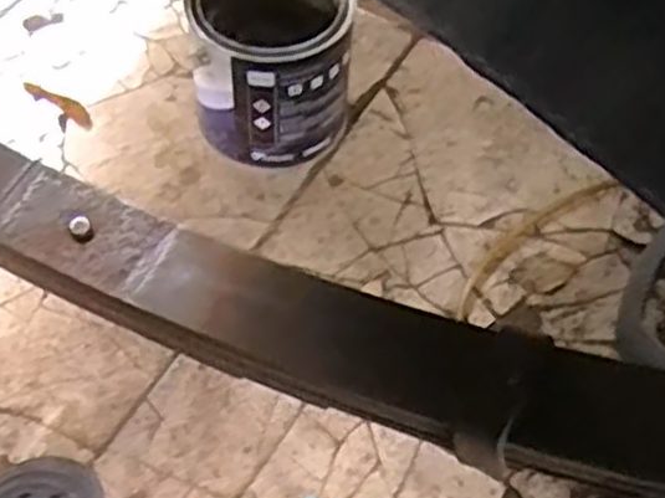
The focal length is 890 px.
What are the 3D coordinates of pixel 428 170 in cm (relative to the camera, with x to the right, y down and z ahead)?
(9.1, -7.4, 85.6)

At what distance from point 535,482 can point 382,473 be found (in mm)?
124

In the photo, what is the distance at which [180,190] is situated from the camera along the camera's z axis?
0.829m

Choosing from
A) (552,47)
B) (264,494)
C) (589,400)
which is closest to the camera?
(552,47)

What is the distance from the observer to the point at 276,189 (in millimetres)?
836

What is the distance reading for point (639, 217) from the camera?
0.824 metres

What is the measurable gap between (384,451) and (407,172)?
0.276 metres

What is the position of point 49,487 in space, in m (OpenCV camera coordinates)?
(-0.205, 0.173, 0.636)

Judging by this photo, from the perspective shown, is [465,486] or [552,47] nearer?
[552,47]

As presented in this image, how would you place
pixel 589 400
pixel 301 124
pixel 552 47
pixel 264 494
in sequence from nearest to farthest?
pixel 552 47 < pixel 589 400 < pixel 264 494 < pixel 301 124

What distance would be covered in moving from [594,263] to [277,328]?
405mm

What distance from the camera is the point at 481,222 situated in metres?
0.832

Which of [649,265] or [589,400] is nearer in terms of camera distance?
[589,400]

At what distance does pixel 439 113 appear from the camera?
2.905 ft

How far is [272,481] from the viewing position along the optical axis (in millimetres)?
703

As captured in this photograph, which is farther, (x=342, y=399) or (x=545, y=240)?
(x=545, y=240)

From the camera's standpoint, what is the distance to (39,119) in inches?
34.01

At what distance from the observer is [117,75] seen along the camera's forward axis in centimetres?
93.8

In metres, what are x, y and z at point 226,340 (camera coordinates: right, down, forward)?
(-0.060, 0.052, 0.501)

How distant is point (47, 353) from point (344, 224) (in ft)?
0.935

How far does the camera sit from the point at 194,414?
0.725m

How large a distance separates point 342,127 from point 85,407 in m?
0.359

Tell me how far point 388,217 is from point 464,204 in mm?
74
